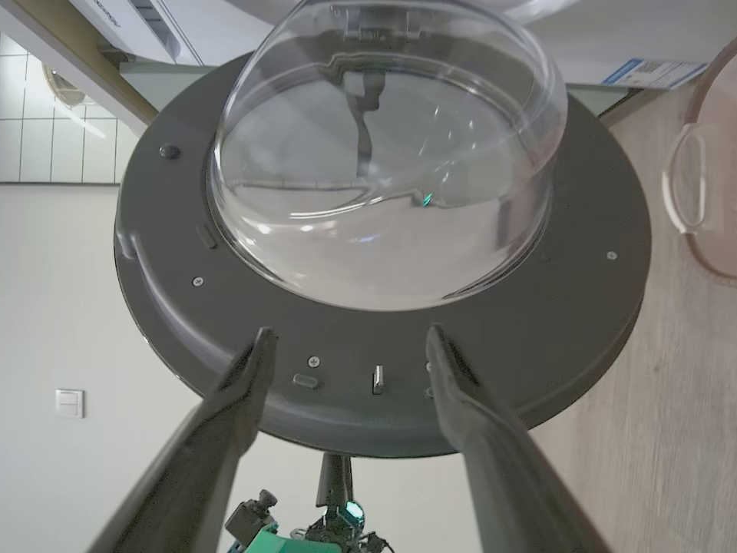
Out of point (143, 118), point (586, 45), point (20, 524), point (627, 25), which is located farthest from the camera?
point (20, 524)

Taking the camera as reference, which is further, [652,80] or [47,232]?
[47,232]

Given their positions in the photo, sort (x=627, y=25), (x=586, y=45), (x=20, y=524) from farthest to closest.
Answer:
(x=20, y=524)
(x=586, y=45)
(x=627, y=25)

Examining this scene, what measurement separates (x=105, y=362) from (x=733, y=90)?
1.587 meters

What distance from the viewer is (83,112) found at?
1040 millimetres

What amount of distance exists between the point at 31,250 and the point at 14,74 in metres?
0.551

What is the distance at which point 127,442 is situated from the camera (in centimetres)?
120.9

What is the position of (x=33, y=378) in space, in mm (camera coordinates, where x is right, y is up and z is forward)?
(-1154, -351, 1194)

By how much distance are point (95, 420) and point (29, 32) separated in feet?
4.124

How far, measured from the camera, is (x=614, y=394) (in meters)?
0.793

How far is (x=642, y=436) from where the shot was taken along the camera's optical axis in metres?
0.694

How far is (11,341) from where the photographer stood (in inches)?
46.98

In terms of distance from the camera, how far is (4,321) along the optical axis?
119.4cm

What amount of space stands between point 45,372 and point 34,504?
0.475 metres

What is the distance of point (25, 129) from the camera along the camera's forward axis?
1.035 m

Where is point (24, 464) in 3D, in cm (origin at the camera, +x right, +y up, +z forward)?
(-120.6, -65.9, 119.7)

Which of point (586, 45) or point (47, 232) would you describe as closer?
point (586, 45)

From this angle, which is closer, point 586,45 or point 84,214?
point 586,45

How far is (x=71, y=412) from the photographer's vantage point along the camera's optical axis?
1199 mm

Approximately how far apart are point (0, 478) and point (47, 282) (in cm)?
73.5

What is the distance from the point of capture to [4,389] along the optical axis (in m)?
1.197

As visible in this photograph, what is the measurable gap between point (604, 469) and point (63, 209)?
5.260 feet

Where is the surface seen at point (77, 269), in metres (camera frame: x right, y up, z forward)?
(-0.974, 0.024, 1.186)
